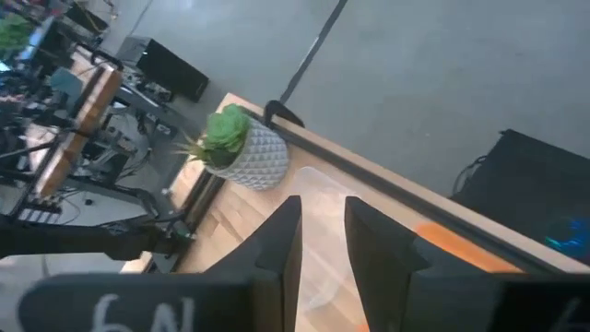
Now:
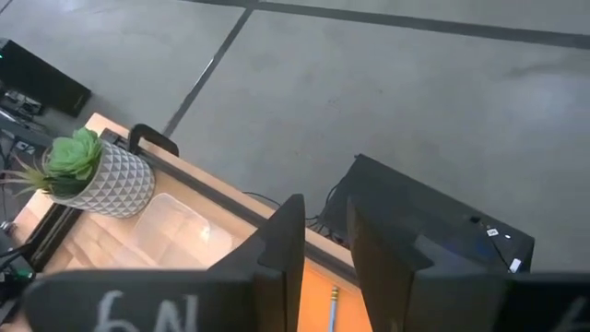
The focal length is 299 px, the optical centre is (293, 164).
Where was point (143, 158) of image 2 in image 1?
[278, 133]
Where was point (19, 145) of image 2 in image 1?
[159, 127]
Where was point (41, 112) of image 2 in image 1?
[171, 99]
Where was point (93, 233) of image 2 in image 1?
[234, 203]
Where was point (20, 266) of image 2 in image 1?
[180, 227]
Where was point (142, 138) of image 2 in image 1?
[275, 115]
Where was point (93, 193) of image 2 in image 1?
[242, 165]
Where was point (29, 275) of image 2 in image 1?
[186, 235]
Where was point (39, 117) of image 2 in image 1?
[169, 103]
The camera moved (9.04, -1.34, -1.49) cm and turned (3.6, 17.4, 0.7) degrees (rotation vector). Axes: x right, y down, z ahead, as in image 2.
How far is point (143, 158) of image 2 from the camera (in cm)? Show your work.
Match in image 1: (278, 133)
Lens distortion: small
With the camera's turn undone = (278, 133) rotated by (-3.6, -17.4, -0.7) degrees = (183, 151)
Shift in x = 183 − 143 = 40 px
Pixels from centre = 183 − 293 = -110 px
Depth = (focal length × move right − pixels from centre × move ahead) ÷ shift = (299 × 9.04 − (-110) × (-1.49)) ÷ 40 = (2702.96 − 163.9) ÷ 40 = 2539.06 ÷ 40 = 63.5 cm
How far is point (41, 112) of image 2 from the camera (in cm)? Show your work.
Match in image 1: (171, 99)
Lens distortion: small
With the camera's turn undone = (171, 99) rotated by (-3.6, -17.4, -0.7) degrees = (47, 110)
Shift in x = 47 − 41 = 6 px, too small to triangulate
Depth by eye ≈ 253.8 cm
